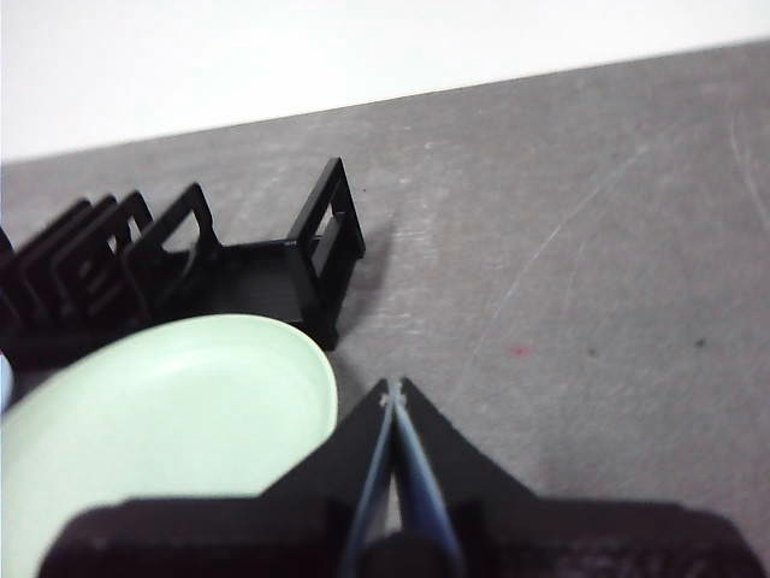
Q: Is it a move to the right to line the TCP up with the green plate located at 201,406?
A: no
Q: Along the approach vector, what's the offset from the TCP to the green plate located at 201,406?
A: 15.5 centimetres
